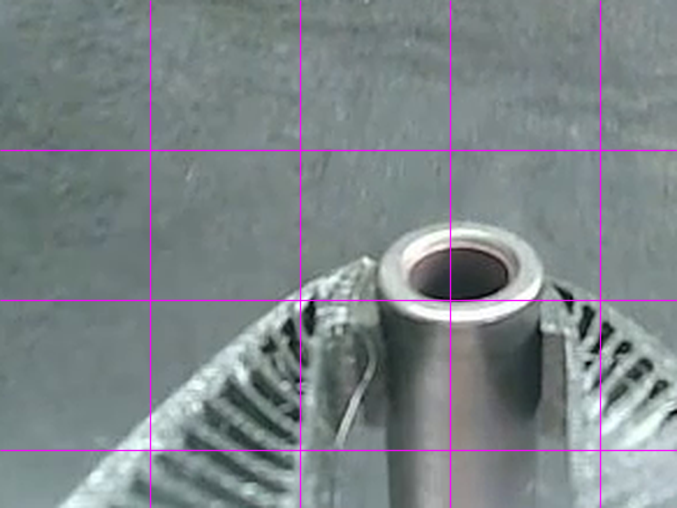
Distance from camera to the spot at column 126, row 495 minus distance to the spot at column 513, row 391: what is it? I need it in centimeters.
-2.7cm.
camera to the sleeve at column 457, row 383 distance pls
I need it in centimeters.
That's 12.2cm.
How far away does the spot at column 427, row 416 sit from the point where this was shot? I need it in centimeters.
Maybe 12.7cm.
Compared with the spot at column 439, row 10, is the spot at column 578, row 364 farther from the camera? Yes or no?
no
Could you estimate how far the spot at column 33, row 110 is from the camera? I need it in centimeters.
Close to 22.9cm.
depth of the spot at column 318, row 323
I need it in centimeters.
12.0cm from the camera.
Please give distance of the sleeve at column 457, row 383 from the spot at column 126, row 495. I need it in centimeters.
approx 4.0cm
